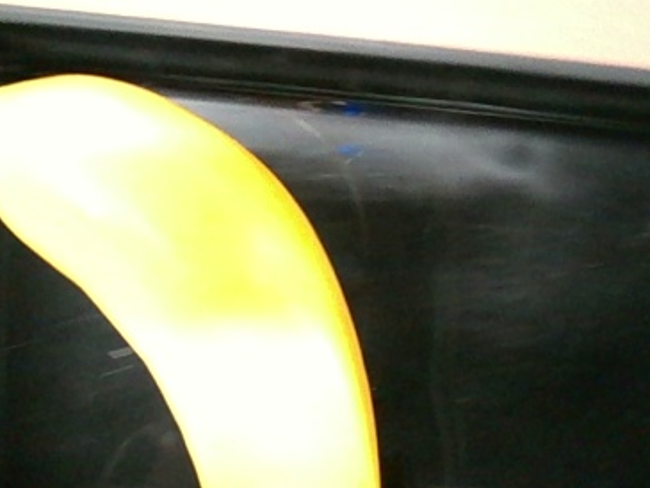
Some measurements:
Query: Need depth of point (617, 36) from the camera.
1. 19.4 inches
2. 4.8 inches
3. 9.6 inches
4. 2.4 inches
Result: 3
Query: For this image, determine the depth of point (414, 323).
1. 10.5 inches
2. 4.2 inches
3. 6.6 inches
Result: 1
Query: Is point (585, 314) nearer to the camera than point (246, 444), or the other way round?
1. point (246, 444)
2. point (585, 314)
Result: 1
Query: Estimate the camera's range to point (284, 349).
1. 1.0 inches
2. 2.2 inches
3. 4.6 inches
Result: 3
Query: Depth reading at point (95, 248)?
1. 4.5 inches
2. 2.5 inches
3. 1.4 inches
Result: 1
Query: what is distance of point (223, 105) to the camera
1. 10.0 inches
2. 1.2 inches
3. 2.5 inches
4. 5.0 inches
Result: 1
